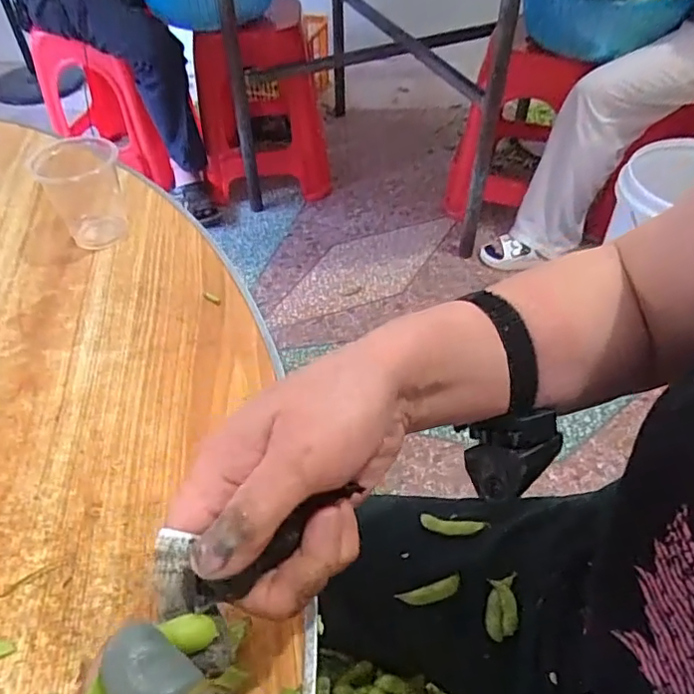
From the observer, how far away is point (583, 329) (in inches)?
12.91

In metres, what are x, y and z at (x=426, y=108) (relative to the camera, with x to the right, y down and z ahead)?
(0.289, -0.869, 2.157)

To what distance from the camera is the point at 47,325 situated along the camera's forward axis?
1.302 feet

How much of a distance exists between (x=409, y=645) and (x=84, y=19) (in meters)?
1.46

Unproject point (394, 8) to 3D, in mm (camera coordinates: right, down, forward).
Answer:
(99, -708, 1250)

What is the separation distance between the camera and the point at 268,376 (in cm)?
36.5

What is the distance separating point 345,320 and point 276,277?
23.8cm

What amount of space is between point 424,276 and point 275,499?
136.7 cm

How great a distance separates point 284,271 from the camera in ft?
5.00

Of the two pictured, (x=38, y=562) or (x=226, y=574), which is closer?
(x=226, y=574)

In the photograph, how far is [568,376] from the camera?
320 millimetres

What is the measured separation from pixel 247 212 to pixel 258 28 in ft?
1.51

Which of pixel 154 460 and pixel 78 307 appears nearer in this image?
pixel 154 460

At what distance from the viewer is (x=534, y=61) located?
139.4cm

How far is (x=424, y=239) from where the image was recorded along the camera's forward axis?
162.4 centimetres

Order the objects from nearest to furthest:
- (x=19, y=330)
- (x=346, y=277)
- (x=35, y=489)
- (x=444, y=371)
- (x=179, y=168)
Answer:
(x=444, y=371) → (x=35, y=489) → (x=19, y=330) → (x=346, y=277) → (x=179, y=168)

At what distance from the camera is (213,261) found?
438 millimetres

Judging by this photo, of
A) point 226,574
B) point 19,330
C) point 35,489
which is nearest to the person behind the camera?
point 226,574

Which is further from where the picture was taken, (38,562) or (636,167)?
(636,167)

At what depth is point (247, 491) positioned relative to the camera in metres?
0.20

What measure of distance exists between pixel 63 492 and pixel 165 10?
1.51m

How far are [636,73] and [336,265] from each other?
777 millimetres

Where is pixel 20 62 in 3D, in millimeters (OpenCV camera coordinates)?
(-1256, -1091, 2220)
